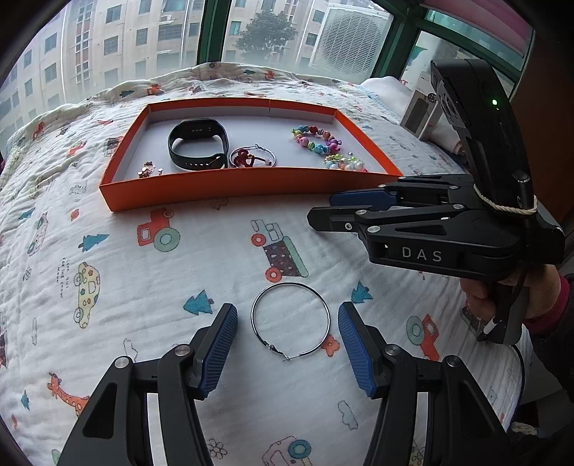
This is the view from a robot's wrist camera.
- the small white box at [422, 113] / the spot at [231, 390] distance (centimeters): 61.5
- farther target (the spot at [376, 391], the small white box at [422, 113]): small white box at [422, 113]
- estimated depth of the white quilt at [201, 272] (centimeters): 13.8
